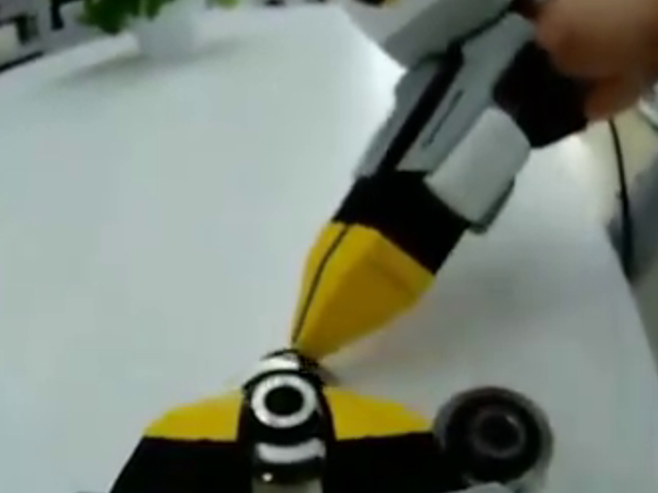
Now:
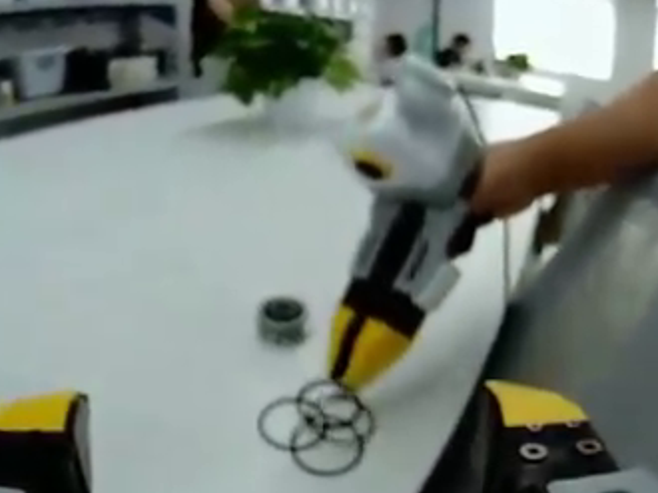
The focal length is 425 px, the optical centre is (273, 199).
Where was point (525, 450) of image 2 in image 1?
on the gripper
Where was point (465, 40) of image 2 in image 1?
out of view
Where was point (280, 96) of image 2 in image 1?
[155, 16]
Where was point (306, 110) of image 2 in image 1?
[188, 31]
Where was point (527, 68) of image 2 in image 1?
out of view
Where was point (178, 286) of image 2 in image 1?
[31, 364]
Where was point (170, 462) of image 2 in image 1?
out of view
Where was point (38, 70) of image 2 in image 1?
out of view
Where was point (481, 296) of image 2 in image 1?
[571, 247]
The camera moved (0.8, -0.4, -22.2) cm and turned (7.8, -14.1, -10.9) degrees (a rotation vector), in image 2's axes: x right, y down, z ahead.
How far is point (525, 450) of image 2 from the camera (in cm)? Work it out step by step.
In image 1: it moves with the camera, so can't triangulate
Estimated depth ≈ 6.9 cm
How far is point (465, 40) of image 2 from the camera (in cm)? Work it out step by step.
In image 1: out of view, so can't triangulate
Estimated depth ≈ 414.6 cm
